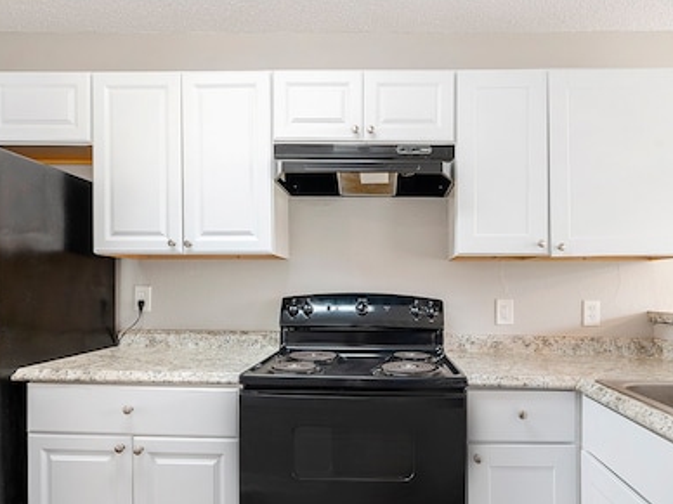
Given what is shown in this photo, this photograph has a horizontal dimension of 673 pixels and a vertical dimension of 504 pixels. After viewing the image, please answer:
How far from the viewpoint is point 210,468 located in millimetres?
1728

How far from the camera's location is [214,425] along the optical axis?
174 cm

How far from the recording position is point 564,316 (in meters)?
2.29

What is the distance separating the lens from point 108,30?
8.46 ft

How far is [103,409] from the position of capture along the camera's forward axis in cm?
179

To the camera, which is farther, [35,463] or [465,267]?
[465,267]

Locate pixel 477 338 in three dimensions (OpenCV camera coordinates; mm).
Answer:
(659, 406, 2285)

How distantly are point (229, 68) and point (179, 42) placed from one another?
0.88ft

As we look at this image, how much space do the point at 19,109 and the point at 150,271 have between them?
0.83 m

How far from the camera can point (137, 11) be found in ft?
7.86

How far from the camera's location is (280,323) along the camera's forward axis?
229 centimetres

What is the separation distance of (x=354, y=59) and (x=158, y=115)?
933 millimetres

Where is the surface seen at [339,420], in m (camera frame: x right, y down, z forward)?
(0.01, 0.55, 1.61)

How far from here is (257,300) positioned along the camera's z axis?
2433 mm

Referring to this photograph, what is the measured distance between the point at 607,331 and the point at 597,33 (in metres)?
1.39

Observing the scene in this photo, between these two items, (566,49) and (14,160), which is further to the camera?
(566,49)

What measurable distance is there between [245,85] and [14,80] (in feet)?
3.16

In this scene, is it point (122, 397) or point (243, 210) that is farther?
point (243, 210)

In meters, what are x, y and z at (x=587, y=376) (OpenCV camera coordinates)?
(0.86, 0.43, 1.65)

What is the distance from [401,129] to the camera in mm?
2068

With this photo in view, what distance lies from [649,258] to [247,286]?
5.98 feet
